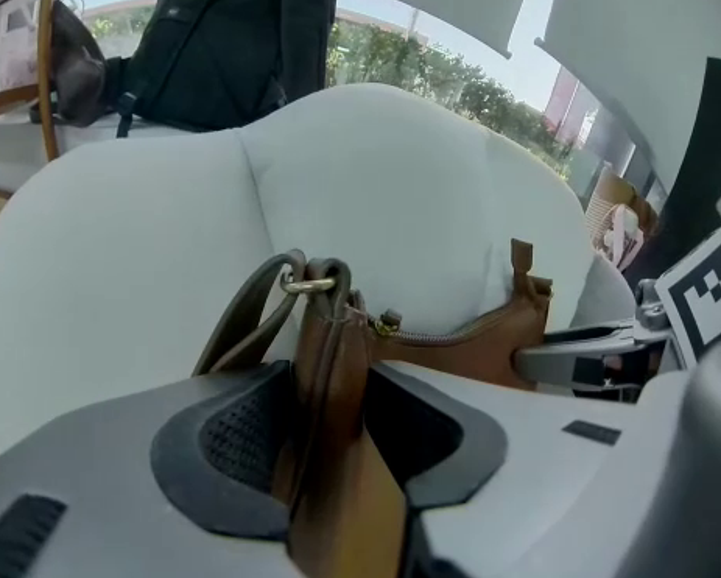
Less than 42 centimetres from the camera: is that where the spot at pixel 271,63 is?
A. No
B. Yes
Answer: B.
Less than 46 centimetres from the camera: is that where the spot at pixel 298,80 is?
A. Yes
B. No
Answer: A.
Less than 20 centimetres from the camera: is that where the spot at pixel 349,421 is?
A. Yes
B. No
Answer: A.
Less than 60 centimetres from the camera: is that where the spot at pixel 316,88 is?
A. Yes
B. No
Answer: A.
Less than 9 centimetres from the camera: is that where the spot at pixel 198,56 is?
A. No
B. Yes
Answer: A.
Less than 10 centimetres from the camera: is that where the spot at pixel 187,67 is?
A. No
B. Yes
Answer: A.
